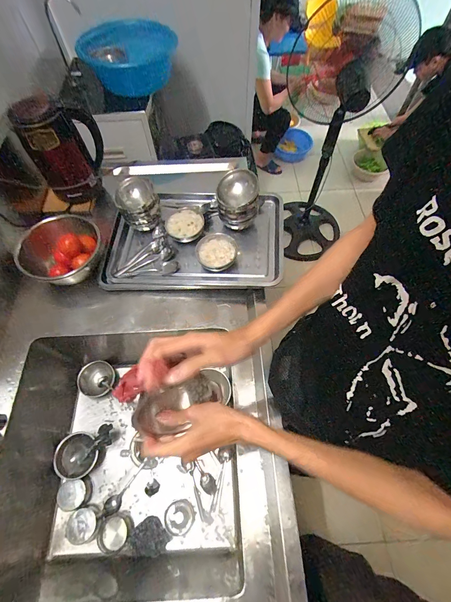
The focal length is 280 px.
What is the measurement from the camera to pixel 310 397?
0.522 meters

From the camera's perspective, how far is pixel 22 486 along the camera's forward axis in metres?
0.796

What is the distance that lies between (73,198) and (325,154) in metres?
1.221

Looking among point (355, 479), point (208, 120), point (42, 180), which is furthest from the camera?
point (208, 120)

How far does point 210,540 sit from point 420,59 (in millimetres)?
3016

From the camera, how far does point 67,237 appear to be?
2.542 ft

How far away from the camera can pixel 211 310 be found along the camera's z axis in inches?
30.13

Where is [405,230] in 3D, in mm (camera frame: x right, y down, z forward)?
(246, -96, 386)

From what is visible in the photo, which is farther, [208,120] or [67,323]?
[208,120]

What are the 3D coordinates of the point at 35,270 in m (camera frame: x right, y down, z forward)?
(-0.539, -0.087, 0.801)

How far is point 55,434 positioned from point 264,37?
2446 mm

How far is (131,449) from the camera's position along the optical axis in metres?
0.847

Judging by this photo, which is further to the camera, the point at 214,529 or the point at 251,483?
the point at 214,529

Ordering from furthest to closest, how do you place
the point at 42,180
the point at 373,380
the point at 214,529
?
the point at 42,180 > the point at 214,529 > the point at 373,380

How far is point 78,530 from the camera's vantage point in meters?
0.734

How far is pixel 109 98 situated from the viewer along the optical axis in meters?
1.258

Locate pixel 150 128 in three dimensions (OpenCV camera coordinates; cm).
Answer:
(-30.0, -69.2, 113.6)

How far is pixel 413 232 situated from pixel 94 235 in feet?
2.651

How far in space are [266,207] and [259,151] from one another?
5.265ft

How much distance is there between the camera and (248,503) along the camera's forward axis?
560 millimetres

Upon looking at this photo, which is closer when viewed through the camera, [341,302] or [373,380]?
[373,380]

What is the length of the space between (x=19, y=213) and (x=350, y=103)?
145.3 cm

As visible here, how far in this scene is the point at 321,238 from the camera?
1921 millimetres
